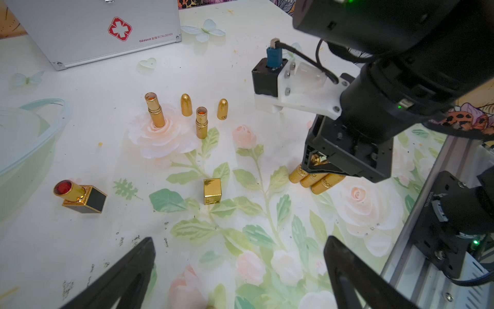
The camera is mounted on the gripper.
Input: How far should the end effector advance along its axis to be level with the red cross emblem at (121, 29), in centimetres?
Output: 33.7 cm
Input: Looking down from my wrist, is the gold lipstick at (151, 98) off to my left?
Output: Yes
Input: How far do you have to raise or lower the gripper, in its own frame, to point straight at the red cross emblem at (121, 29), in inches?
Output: 5.1 in up
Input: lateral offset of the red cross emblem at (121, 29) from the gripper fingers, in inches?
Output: 9.2 in left
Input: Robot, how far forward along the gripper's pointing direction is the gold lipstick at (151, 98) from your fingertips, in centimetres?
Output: 20.5 cm
